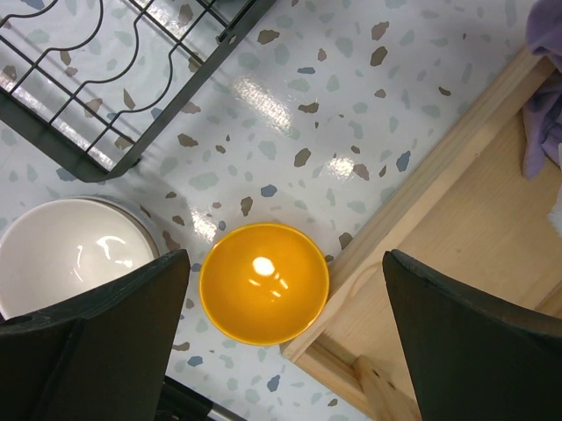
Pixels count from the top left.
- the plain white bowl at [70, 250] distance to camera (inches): 11.5
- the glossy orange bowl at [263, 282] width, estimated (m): 0.111
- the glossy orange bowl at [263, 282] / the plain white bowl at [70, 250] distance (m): 0.170
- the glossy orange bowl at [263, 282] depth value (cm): 32.9
